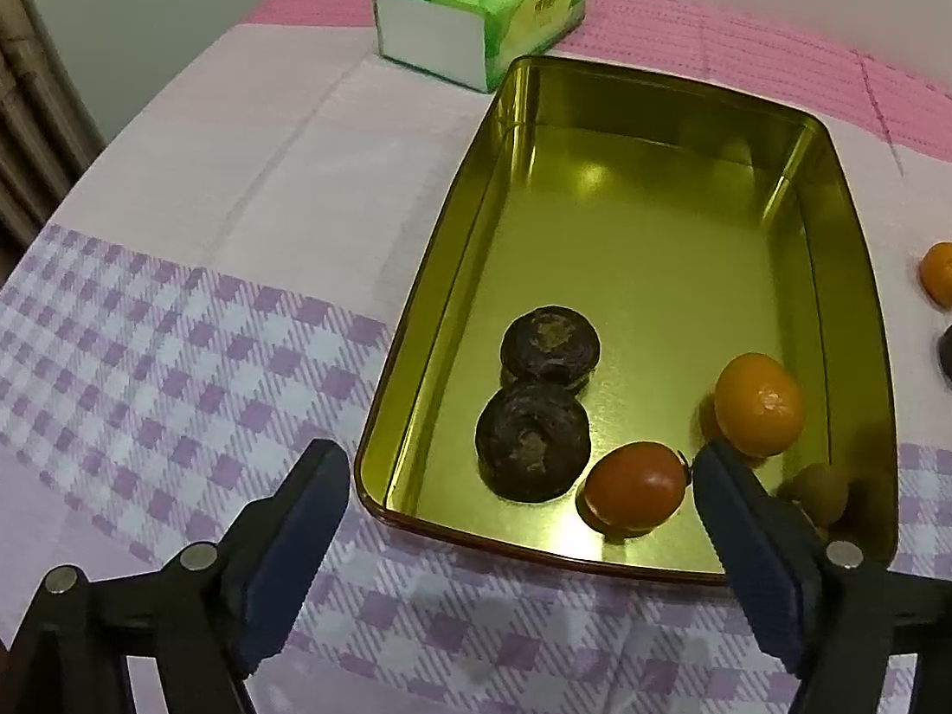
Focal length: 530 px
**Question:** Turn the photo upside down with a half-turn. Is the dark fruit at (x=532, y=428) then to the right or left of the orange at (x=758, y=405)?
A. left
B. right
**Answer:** B

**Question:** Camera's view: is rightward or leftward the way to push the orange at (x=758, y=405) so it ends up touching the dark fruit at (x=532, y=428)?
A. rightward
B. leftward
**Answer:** B

